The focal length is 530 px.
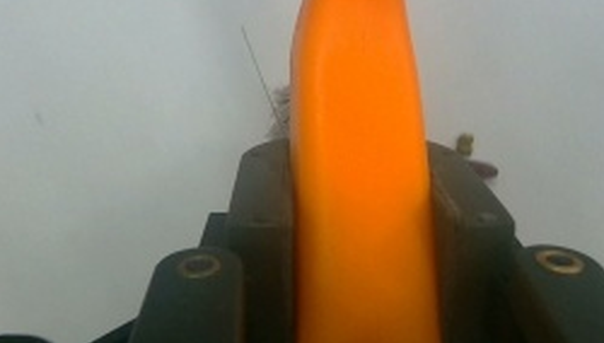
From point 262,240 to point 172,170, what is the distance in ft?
0.351

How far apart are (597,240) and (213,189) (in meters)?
0.124

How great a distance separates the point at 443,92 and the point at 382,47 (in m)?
0.108

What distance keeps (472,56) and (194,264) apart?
144 mm

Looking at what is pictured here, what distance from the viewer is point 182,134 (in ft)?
0.590

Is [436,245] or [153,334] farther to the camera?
[436,245]

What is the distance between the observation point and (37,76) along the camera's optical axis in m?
0.190

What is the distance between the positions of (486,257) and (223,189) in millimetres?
110

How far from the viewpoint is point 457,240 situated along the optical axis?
76 mm

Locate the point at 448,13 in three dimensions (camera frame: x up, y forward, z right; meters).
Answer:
(0.057, 0.192, 0.053)

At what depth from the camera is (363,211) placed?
79mm

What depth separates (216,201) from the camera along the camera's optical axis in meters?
0.171

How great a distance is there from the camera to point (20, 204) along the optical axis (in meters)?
0.174

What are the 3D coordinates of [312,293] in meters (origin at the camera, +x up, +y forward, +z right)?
(-0.018, 0.079, 0.002)

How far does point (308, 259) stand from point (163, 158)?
0.361ft

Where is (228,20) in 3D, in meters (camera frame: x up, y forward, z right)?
(0.055, 0.194, -0.027)

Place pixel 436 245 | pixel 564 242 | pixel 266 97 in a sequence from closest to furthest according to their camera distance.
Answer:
pixel 436 245
pixel 564 242
pixel 266 97

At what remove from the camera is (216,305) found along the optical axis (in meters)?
0.065

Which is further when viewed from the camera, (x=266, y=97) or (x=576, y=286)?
(x=266, y=97)

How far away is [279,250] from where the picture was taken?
76 millimetres

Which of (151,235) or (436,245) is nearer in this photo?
(436,245)

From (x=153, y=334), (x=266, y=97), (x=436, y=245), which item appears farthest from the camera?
(x=266, y=97)

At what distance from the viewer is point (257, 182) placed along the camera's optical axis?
9.1 centimetres
